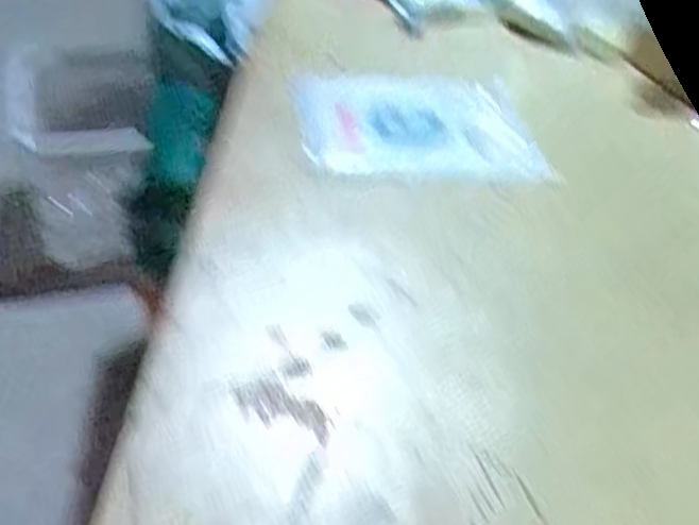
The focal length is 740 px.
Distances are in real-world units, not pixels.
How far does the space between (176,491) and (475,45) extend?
824 millimetres

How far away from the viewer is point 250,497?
427 millimetres

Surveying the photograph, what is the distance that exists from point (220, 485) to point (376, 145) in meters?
0.407

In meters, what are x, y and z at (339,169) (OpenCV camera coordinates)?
(-0.010, -0.088, 0.696)

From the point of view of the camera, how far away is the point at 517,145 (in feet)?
2.481

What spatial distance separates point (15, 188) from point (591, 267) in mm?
1320

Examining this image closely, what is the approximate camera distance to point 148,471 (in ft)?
1.443

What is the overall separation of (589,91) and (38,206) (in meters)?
1.147

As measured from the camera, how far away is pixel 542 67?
1030 mm

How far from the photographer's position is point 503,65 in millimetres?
1023

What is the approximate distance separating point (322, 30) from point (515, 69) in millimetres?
272

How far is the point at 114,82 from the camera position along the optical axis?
183.1cm

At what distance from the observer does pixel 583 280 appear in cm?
61.5

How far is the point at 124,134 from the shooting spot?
1362 mm

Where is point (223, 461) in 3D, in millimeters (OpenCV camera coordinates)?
(-75, 119, 443)

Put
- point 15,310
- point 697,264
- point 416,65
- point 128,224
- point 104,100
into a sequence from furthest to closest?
point 104,100, point 128,224, point 15,310, point 416,65, point 697,264

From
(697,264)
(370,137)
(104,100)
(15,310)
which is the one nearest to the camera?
(697,264)

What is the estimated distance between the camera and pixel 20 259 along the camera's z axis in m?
1.727

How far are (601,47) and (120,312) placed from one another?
3.226 ft

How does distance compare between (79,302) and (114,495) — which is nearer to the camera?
(114,495)

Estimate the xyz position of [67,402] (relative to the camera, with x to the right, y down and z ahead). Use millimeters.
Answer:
(-549, 272, 1438)

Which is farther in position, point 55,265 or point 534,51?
point 55,265
